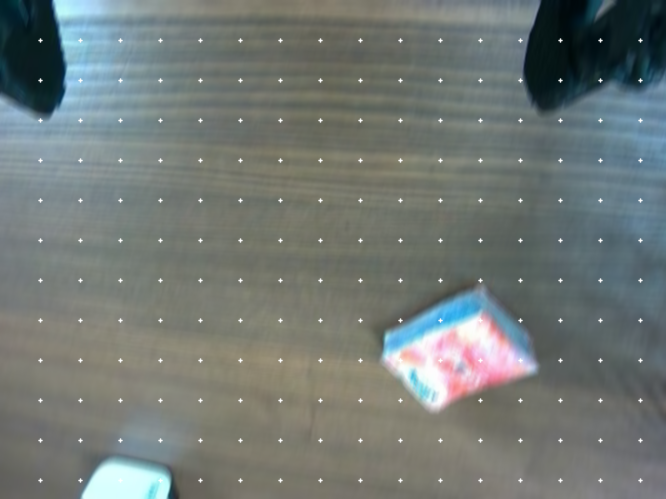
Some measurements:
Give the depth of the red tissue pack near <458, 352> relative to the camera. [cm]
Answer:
25.2 cm
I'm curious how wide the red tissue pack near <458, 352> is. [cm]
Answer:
7.6 cm
